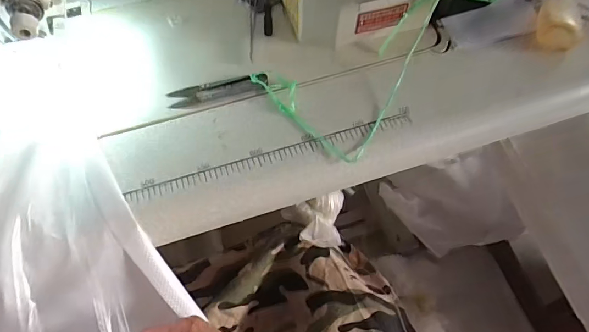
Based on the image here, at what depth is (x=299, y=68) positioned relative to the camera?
1.338 feet

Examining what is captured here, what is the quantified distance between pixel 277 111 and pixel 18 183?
22.9 centimetres

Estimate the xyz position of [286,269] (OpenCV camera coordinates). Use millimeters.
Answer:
(-10, 130, 512)

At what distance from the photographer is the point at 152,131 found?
1.222 ft

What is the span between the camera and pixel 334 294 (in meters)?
0.476

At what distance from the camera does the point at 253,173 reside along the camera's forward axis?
1.172 ft

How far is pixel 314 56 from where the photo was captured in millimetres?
417

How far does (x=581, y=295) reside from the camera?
1.553 feet

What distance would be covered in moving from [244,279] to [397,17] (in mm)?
342

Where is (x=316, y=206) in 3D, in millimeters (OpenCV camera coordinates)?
(28, 54, 532)

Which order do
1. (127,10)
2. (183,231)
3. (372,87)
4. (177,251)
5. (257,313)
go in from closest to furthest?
(183,231) → (372,87) → (127,10) → (257,313) → (177,251)

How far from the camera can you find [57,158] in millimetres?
348

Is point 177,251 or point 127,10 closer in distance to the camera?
point 127,10

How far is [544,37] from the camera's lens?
0.402m

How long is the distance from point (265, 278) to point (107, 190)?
0.811 feet

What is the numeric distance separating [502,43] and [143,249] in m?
0.403

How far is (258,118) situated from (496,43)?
0.852 ft

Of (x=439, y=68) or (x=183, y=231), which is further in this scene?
(x=439, y=68)

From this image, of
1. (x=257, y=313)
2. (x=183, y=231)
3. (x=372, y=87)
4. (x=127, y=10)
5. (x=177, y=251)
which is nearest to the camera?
(x=183, y=231)

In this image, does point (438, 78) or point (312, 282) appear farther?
point (312, 282)

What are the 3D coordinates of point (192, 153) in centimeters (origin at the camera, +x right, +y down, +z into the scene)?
(-9.2, -1.2, 36.1)

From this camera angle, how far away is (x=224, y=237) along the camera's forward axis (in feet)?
2.916

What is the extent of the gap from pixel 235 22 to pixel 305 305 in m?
0.334
